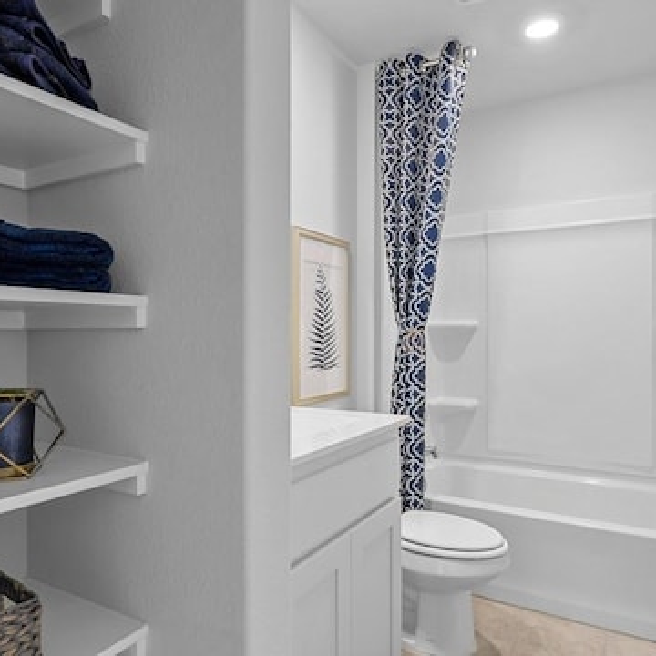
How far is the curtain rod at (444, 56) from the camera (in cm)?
263.5
